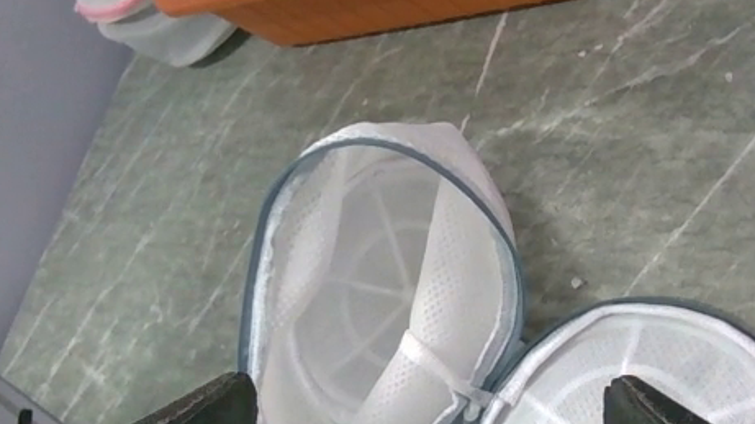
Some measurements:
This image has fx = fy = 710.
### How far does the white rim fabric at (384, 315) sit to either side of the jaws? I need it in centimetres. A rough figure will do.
4 centimetres left

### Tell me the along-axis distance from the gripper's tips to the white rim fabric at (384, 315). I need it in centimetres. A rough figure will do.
around 19 centimetres

